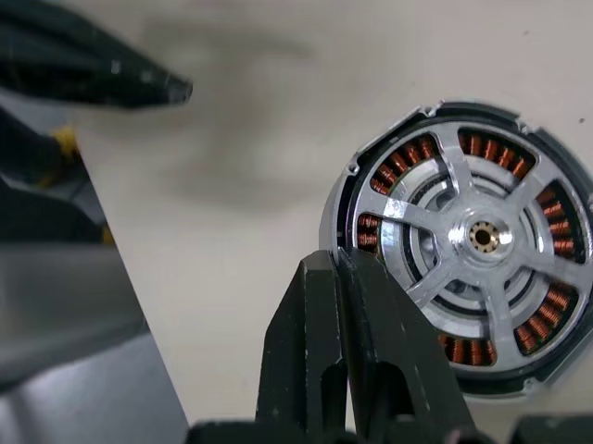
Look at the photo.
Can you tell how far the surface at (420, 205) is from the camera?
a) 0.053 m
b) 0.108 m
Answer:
b) 0.108 m
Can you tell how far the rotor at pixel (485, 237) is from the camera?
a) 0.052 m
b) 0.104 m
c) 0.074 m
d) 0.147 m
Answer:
b) 0.104 m
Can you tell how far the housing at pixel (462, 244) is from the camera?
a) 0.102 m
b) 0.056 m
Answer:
a) 0.102 m
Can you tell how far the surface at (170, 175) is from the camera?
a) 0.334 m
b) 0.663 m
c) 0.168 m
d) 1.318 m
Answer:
c) 0.168 m
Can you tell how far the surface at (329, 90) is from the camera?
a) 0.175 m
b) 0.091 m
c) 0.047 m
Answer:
a) 0.175 m
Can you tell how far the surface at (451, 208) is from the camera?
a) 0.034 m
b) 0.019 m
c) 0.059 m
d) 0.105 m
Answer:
d) 0.105 m
